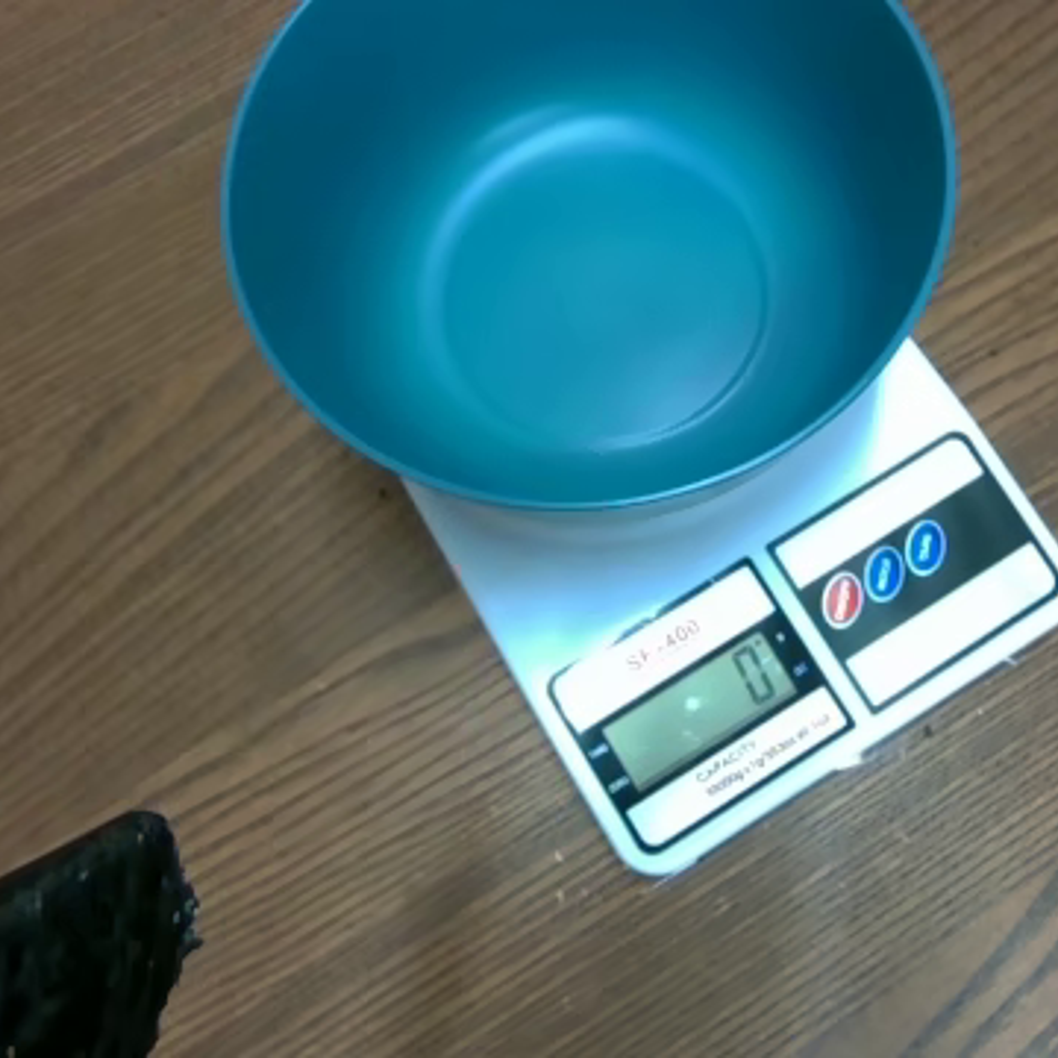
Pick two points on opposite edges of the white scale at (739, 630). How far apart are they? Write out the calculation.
Physical size ≈ 15.1 cm
Opposite edges: (524, 690), (977, 428)
Size in the image = √((977 − 524)² + (690 − 428)²) = 523 px
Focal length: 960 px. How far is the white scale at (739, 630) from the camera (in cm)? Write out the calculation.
Depth = focal length × physical size / size in the image = 960 × 15.1 / 523 = 27.7 cm
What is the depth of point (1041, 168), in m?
0.327
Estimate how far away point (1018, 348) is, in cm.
30.9
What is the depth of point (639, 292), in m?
0.277
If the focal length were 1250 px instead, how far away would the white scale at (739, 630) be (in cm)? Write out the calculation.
Depth = focal length × physical size / size in the image = 1250 × 15.1 / 523 = 36.1 cm
